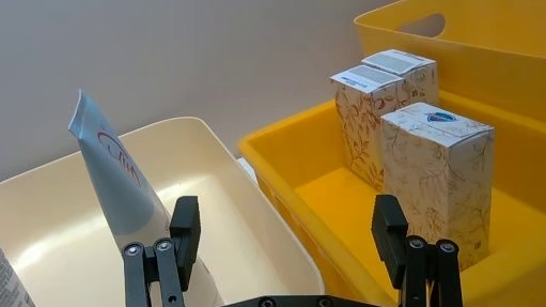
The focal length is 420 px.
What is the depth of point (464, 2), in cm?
53.5
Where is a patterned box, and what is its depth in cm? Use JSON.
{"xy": [438, 152], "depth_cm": 23.4}
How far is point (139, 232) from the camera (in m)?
0.222
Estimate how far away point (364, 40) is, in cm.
46.9
